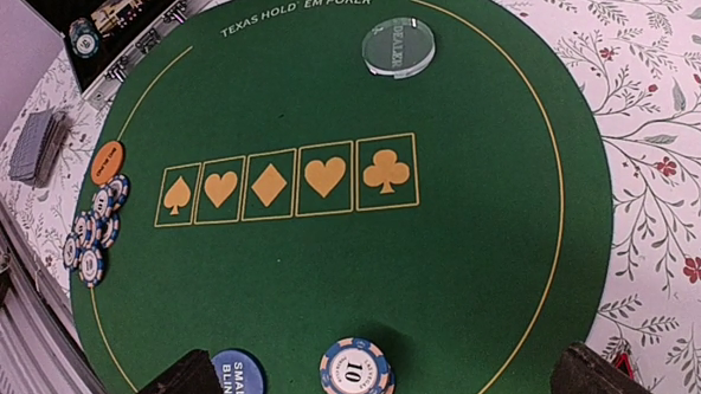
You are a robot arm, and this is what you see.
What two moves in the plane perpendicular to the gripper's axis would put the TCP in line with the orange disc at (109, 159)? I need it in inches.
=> Left by 10.9in, down by 2.1in.
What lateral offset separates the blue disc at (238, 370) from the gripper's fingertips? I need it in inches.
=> Left by 3.8in.
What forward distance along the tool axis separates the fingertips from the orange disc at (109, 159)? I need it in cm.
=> Approximately 25.9cm.
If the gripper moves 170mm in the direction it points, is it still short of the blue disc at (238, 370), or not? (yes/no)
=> No.
